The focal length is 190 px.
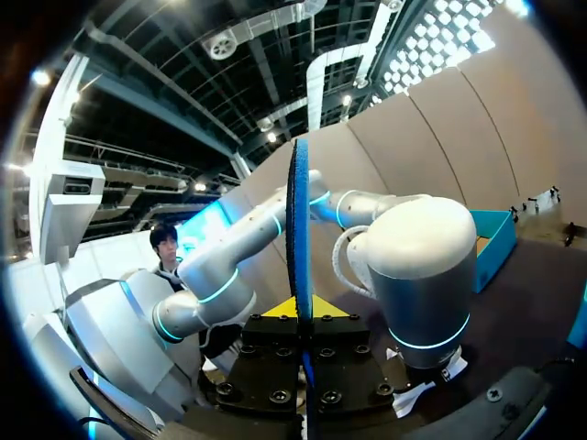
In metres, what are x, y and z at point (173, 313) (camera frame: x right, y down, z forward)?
(-0.310, 0.207, 0.339)

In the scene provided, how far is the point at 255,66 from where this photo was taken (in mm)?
3415

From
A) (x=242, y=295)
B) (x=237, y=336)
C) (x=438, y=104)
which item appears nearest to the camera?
(x=242, y=295)

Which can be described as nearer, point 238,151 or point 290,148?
point 290,148

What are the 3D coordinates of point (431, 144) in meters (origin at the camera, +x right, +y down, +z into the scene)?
(1.326, -0.861, 1.602)

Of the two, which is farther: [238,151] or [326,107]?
[238,151]

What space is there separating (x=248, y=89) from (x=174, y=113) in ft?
6.77

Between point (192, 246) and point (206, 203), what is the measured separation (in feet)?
17.37

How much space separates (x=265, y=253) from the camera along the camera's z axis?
2.14 meters

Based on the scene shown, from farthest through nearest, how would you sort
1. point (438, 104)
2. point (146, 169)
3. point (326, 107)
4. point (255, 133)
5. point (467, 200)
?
point (255, 133)
point (326, 107)
point (146, 169)
point (467, 200)
point (438, 104)

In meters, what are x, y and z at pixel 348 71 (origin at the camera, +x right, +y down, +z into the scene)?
(1.325, -4.892, 4.608)

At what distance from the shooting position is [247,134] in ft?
20.16

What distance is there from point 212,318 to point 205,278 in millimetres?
91

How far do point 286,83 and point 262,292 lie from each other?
17.914 ft

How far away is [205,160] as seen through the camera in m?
5.85

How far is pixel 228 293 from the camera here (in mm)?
364

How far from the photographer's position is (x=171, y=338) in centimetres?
34.2

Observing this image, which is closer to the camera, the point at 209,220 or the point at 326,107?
the point at 209,220

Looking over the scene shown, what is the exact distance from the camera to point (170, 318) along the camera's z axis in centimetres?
33.6

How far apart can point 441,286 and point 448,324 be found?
5.1cm

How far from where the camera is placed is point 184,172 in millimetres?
5543

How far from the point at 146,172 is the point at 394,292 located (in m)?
6.32

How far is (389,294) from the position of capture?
12.5 centimetres
